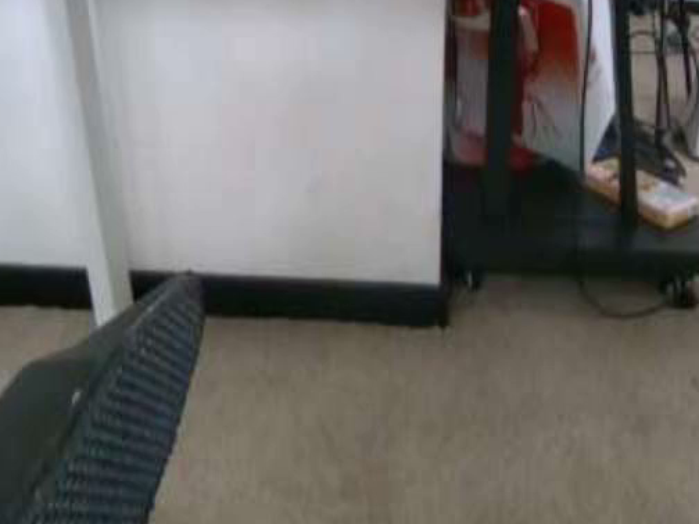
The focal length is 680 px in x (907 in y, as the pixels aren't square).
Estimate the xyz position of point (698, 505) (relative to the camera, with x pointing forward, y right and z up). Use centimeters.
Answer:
(68.7, 37.0, -19.4)

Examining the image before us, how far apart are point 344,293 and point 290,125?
191 millimetres

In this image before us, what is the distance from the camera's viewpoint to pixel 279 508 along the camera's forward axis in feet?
2.37

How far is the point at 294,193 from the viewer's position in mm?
916

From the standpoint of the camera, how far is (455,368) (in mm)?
877

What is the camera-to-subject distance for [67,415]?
0.09 m

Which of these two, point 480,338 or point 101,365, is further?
point 480,338

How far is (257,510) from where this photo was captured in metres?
0.72

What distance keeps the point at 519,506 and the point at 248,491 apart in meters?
0.28

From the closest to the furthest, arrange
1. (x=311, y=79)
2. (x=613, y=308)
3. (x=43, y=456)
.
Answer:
(x=43, y=456), (x=311, y=79), (x=613, y=308)

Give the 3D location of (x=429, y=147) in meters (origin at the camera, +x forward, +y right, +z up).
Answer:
(0.870, 0.108, 0.111)

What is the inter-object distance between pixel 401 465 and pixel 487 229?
34.6 cm

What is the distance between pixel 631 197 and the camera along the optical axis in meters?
0.99

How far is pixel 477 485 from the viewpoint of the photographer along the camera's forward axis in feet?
2.38

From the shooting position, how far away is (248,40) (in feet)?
2.80

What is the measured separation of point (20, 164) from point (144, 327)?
96.2 centimetres

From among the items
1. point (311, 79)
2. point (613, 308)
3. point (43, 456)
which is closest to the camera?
point (43, 456)

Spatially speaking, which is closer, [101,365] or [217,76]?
[101,365]

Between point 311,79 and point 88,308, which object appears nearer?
point 311,79

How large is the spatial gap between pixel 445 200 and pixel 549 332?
0.23 metres

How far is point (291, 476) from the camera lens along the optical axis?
2.476 ft

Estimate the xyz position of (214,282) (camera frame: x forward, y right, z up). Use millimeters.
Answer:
(968, -181, -20)

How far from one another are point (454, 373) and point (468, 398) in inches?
1.74
